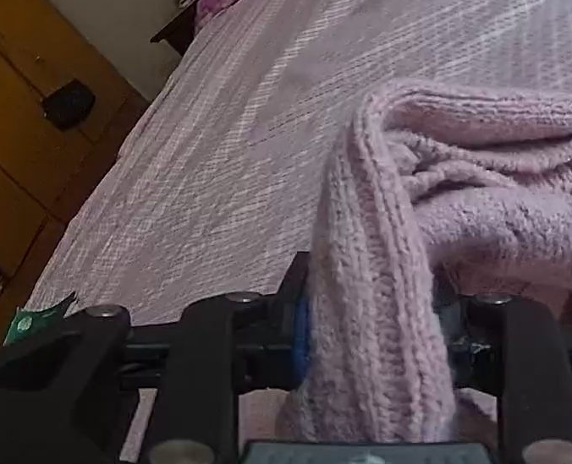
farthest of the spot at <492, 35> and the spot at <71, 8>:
the spot at <71, 8>
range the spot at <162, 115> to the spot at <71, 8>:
1.843 meters
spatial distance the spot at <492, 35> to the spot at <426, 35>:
0.113 meters
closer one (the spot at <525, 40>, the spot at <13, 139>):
the spot at <525, 40>
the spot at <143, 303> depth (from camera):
0.630 meters
